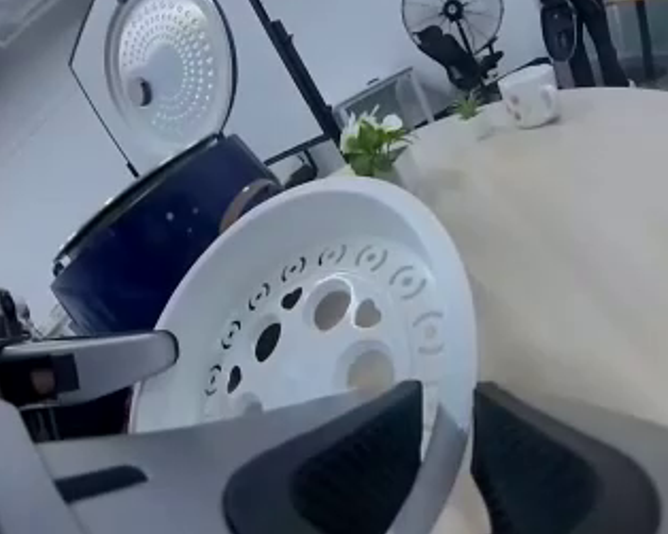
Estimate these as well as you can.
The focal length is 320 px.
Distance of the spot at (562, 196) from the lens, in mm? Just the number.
276

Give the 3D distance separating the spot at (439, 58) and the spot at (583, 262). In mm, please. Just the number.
3222

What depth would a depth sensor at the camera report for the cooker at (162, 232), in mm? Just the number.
277

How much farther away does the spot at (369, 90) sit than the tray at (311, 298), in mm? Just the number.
2396

